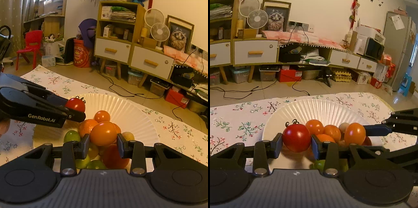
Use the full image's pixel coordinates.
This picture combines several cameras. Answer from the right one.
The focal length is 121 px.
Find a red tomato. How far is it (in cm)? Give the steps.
Position in the image: (296, 138)
Edge pixels: (296, 123), (296, 152)
Span in the image = 152 - 123 = 29 px
Real span ≈ 3.6 cm
Distance from the camera = focal length * real span / span in the image = 121 * 3.6 / 29 = 15.0 cm
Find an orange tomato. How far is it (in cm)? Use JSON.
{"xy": [355, 134], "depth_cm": 14.6}
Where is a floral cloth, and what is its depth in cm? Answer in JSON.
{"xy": [219, 125], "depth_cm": 19.8}
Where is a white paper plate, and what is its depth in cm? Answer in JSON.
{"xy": [316, 108], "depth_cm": 24.1}
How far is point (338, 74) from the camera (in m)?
1.303
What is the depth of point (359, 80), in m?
1.431
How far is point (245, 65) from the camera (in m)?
0.919
